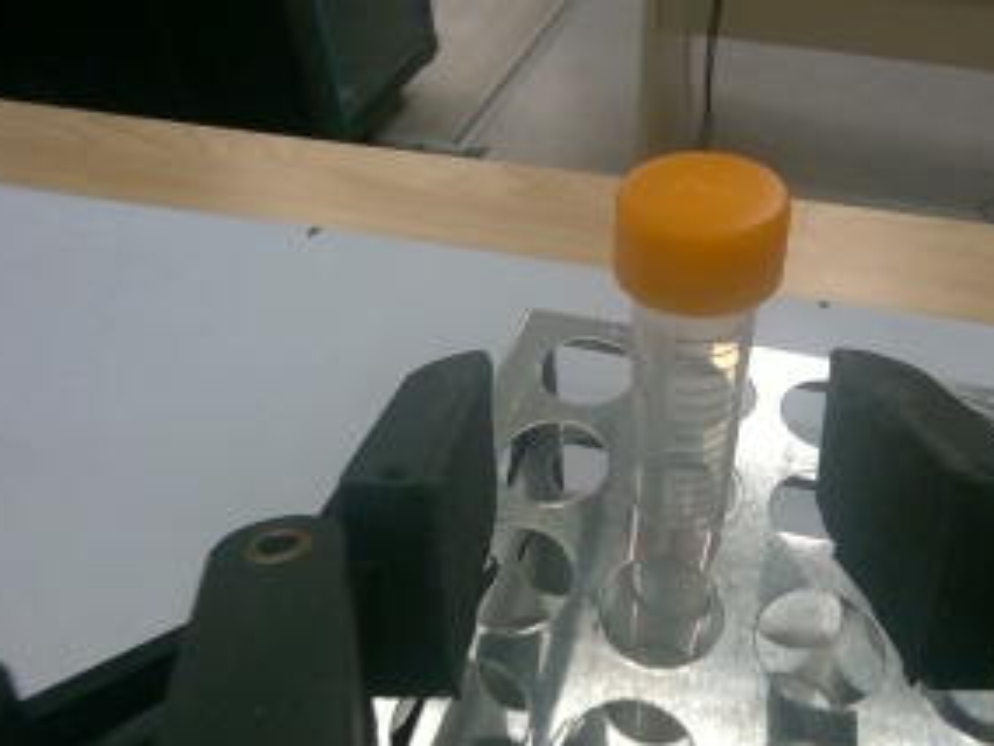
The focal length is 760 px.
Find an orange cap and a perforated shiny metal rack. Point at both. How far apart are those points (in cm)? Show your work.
Orange cap: pixel (701, 201), depth: about 8.8 cm
Perforated shiny metal rack: pixel (715, 719), depth: about 8.9 cm
Difference in the image plane: about 6.1 cm
Depth difference = 8.9 - 8.8 = 0.1 cm
Total distance = sqrt(difference in the image plane^2 + depth difference^2) = sqrt(6.1^2 + 0.1^2) = 6.1 cm
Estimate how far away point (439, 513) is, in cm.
7.6
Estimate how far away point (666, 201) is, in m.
0.088
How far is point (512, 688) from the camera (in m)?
0.098
